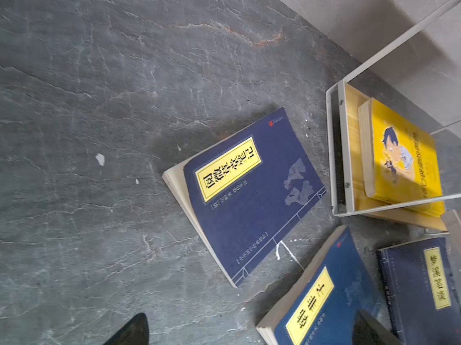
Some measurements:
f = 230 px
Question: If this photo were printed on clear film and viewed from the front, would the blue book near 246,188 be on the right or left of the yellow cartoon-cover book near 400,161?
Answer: left

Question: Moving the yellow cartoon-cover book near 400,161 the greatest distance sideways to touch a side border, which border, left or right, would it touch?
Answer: left

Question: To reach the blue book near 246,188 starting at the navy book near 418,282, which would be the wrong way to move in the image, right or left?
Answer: right

